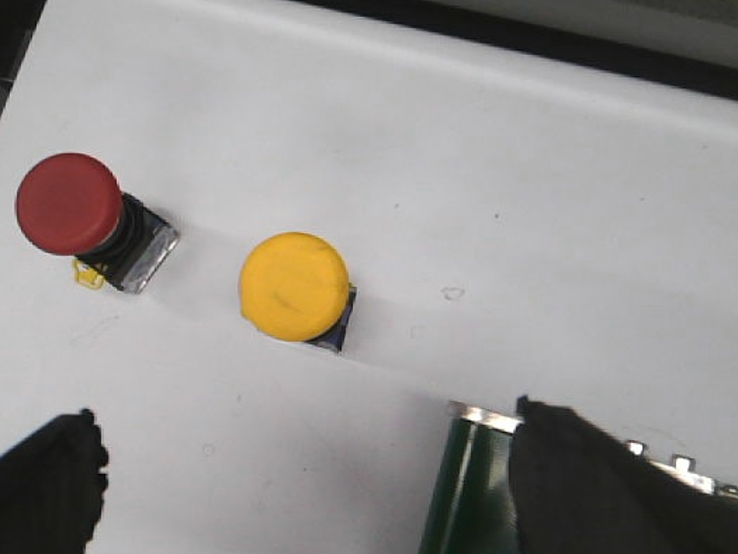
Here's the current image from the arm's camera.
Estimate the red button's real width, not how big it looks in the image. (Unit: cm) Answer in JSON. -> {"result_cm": 3.8}
